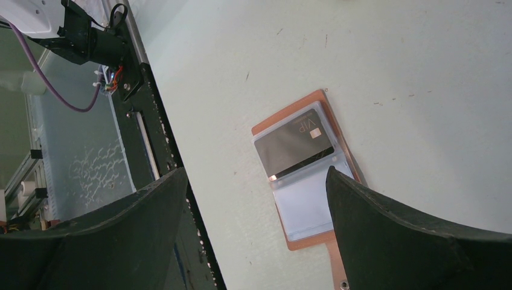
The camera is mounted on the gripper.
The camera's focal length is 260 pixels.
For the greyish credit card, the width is 5.3 cm.
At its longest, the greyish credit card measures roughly 8.3 cm.
